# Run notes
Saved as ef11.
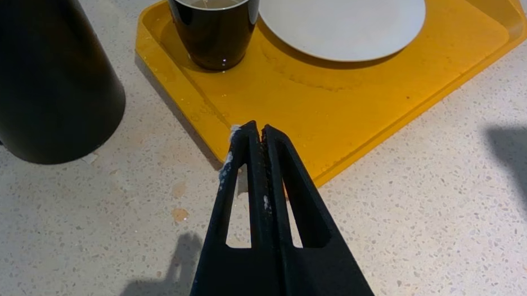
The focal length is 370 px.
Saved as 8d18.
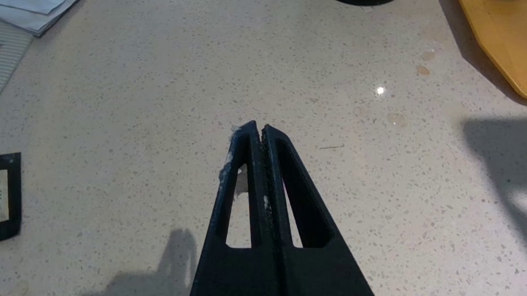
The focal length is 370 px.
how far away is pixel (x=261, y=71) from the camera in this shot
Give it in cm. 40.4 centimetres
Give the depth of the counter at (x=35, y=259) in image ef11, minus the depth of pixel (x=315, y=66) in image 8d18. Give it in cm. -13.2 centimetres
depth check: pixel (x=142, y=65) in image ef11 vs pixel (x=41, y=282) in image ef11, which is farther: Pixel (x=142, y=65) in image ef11
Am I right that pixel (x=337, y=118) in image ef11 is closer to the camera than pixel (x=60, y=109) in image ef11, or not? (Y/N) N
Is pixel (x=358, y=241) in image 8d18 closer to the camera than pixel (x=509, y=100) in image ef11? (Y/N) Y
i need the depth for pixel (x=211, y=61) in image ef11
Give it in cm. 37.2 centimetres
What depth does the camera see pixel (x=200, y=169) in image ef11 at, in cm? 33.6 centimetres
